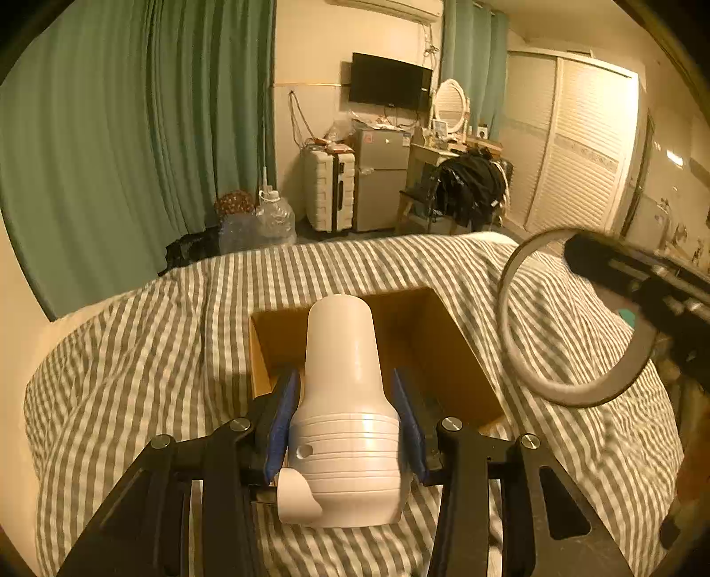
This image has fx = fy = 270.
Q: What depth would a depth sensor at the camera report for the point at (119,217)?
A) 944 millimeters
B) 3998 millimeters
C) 1943 millimeters
A: A) 944 millimeters
Q: Ranking the point at (250,105) and the point at (405,440) by distance from the camera, which comes out farther?
A) the point at (405,440)
B) the point at (250,105)
A: B) the point at (250,105)
Q: how far is the point at (119,217) from the point at (340,438) in real life
A) 902 millimeters
B) 1465 millimeters
A: B) 1465 millimeters
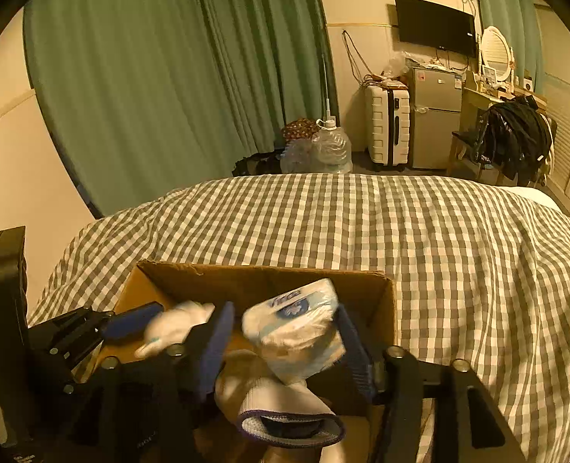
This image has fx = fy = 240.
Q: What depth would a depth sensor at the camera report for the point at (117,188)?
A) 806 millimeters
B) 394 millimeters
A: A) 806 millimeters
Q: Ranking the point at (169,143) and the point at (242,243) by distance from the camera, which comes out farther?
A) the point at (242,243)
B) the point at (169,143)
A: B) the point at (169,143)
Q: how far is the point at (393,211) from the point at (242,243) in real life
A) 127 millimeters
B) 207 millimeters
A: B) 207 millimeters
